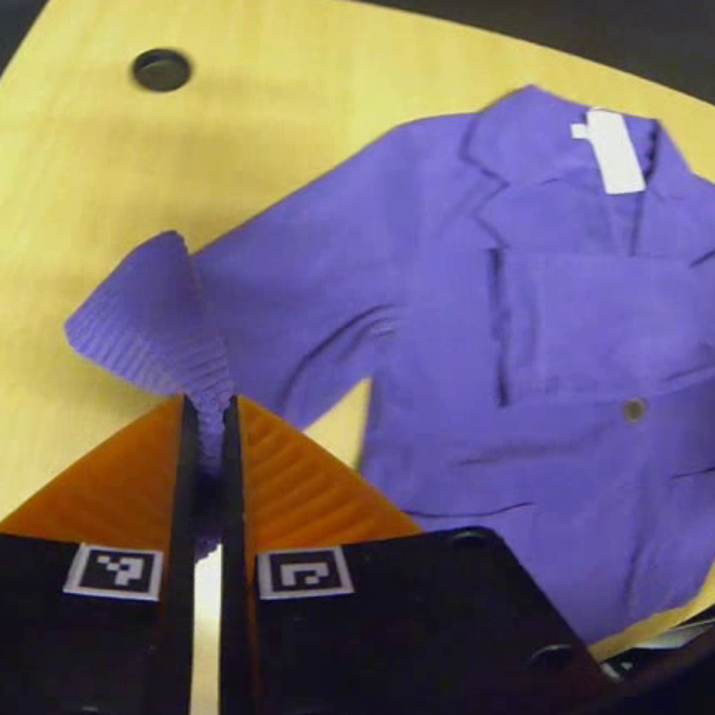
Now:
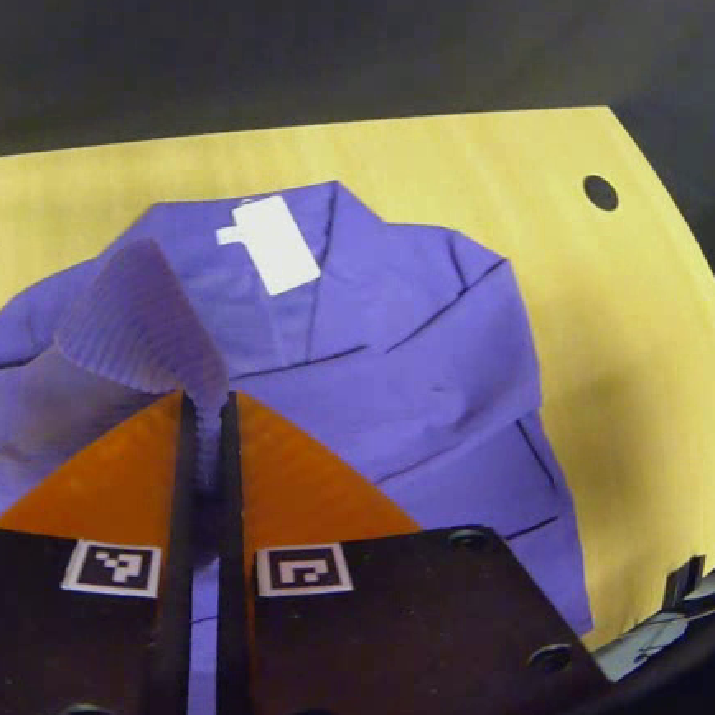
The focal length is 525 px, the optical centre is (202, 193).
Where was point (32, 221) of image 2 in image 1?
[411, 65]
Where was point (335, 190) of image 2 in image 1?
[656, 127]
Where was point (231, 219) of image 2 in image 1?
[584, 119]
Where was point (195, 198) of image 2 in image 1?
[556, 93]
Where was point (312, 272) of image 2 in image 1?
[638, 185]
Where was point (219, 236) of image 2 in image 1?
[573, 130]
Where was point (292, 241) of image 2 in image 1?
[627, 154]
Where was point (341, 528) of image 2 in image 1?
on the gripper
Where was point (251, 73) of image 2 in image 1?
[630, 7]
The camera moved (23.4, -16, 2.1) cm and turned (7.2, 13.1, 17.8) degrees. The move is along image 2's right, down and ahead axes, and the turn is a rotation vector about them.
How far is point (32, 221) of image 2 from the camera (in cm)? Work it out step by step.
Same point in image 1: (411, 65)
Lens distortion: too large to triangulate
Estimated depth ≈ 52.5 cm
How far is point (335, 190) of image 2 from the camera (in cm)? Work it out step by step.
Same point in image 1: (656, 127)
Lens distortion: too large to triangulate
Estimated depth ≈ 53.3 cm
